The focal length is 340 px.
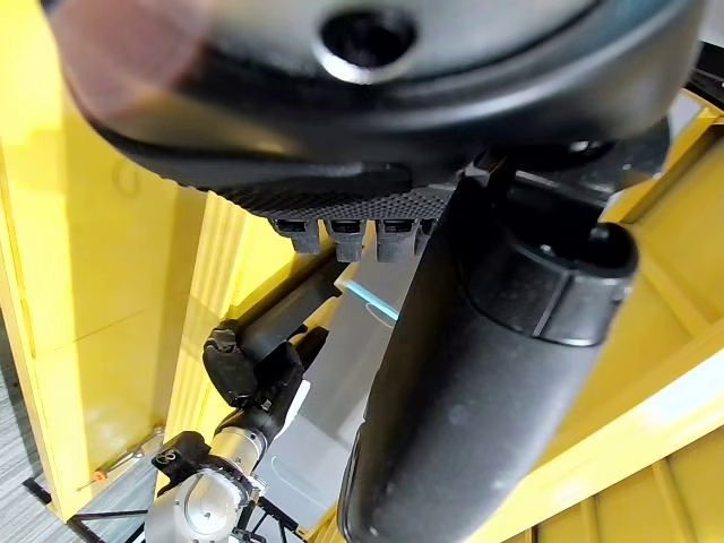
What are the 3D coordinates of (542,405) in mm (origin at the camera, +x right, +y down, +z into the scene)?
(35, 26, 75)

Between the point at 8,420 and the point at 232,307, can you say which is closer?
the point at 232,307

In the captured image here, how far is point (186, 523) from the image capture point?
0.269m

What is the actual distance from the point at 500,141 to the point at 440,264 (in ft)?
0.087

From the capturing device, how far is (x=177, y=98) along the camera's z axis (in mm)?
55

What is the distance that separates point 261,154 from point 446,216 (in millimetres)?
38

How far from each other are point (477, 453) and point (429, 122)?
7.3 cm

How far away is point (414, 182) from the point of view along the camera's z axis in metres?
0.070

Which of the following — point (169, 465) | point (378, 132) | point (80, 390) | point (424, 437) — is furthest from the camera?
point (80, 390)

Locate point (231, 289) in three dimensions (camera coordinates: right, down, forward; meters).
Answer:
(-0.147, 0.003, 0.340)

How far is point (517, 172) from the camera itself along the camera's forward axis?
0.206ft

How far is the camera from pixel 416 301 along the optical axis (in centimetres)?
8.2

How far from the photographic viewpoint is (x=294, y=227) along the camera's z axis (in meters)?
0.106

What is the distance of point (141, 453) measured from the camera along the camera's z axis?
115.5 cm

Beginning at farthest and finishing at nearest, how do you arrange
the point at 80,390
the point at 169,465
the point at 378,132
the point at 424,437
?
1. the point at 80,390
2. the point at 169,465
3. the point at 424,437
4. the point at 378,132

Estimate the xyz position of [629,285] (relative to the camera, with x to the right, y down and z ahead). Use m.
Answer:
(0.045, 0.000, 0.062)

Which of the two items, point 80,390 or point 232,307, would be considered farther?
point 80,390

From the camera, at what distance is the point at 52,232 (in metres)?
0.507

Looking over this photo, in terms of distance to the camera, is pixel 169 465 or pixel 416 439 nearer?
pixel 416 439

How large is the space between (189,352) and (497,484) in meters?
0.421

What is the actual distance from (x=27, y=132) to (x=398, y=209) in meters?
0.580

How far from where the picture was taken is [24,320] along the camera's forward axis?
21.33 inches

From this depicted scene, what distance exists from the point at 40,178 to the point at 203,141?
0.594 m
